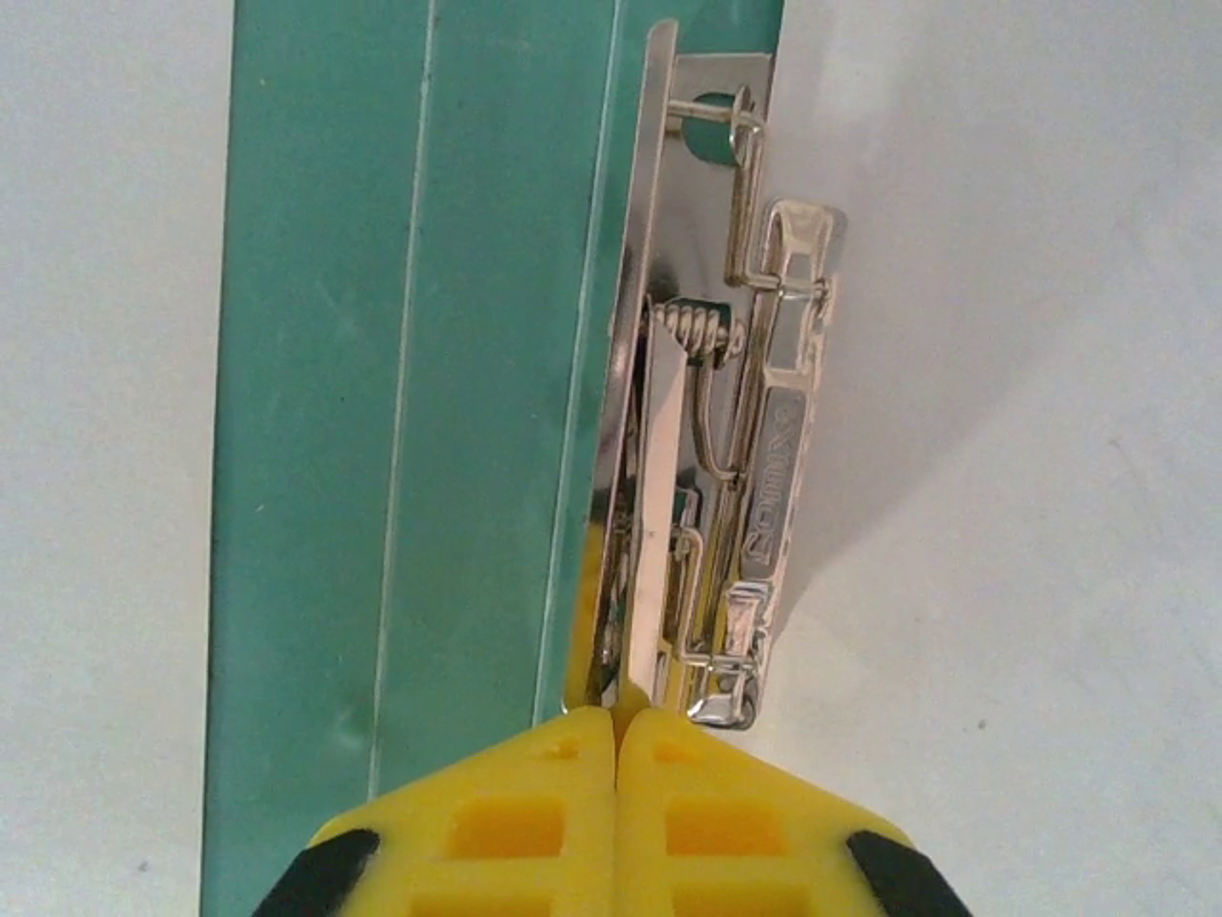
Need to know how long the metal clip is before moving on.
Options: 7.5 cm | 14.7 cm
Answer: 7.5 cm
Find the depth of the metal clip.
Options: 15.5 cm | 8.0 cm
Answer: 8.0 cm
